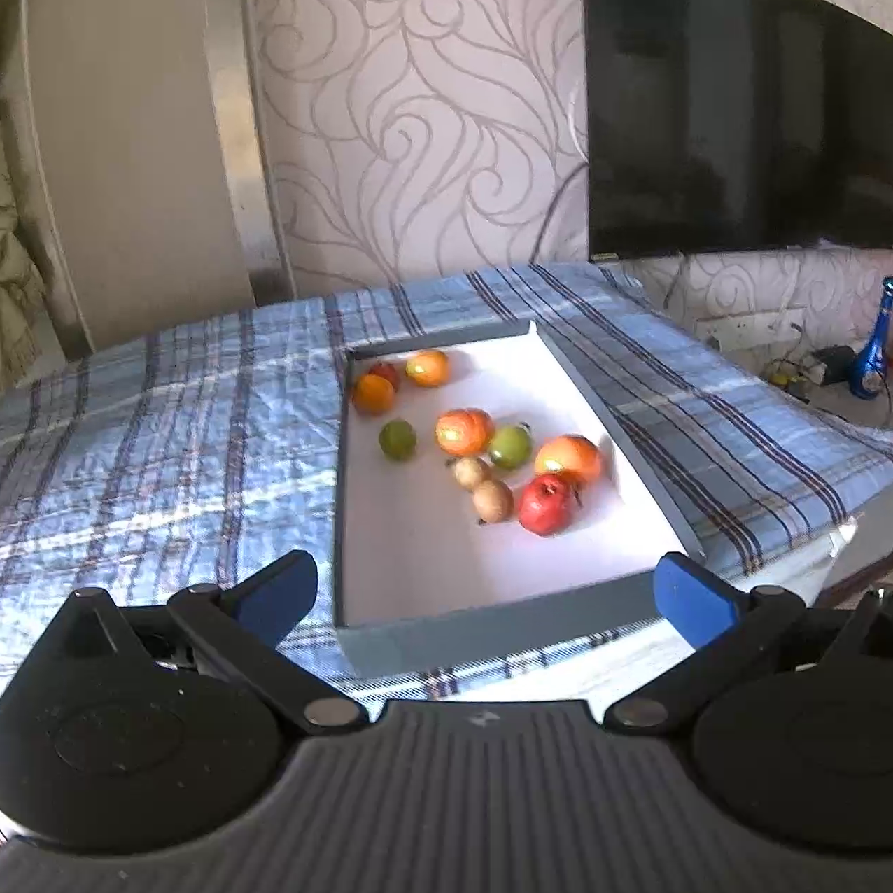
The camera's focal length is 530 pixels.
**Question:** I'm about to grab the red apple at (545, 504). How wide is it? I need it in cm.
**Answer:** I'd estimate 3.2 centimeters.

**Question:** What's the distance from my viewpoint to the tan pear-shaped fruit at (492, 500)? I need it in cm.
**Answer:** Approximately 30.2 centimeters.

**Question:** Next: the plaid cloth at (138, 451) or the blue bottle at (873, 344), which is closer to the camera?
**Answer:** That's the plaid cloth.

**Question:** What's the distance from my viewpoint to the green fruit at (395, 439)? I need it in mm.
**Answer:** About 363 millimeters.

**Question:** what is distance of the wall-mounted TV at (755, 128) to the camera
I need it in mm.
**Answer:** Roughly 698 millimeters.

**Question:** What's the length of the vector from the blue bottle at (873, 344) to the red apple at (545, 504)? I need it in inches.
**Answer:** About 46.2 inches apart.

